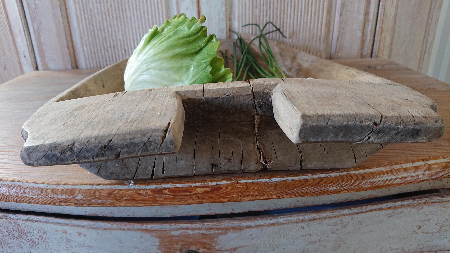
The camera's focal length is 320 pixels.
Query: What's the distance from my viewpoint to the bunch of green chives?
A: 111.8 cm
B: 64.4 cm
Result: B: 64.4 cm
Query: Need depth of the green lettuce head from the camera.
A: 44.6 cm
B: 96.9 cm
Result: A: 44.6 cm
